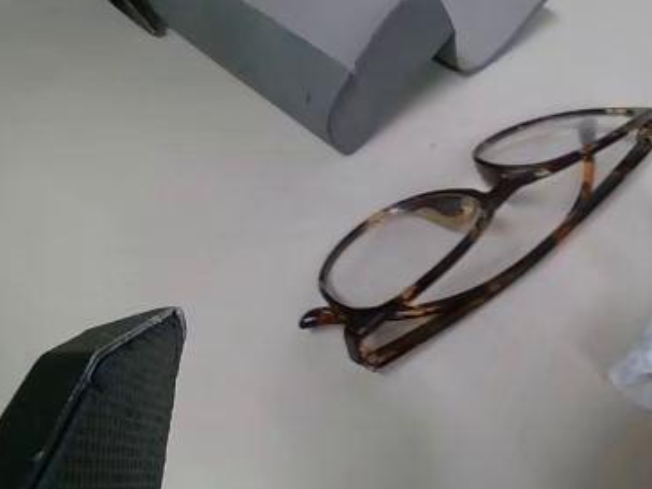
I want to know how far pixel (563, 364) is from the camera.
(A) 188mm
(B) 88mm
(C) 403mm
(A) 188mm
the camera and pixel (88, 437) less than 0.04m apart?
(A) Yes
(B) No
(B) No
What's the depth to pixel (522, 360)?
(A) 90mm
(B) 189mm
(B) 189mm
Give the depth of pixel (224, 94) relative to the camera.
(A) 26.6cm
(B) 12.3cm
(A) 26.6cm
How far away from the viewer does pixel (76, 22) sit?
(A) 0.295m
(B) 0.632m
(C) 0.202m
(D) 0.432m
(A) 0.295m
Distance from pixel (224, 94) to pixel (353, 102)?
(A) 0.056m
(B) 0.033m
(A) 0.056m
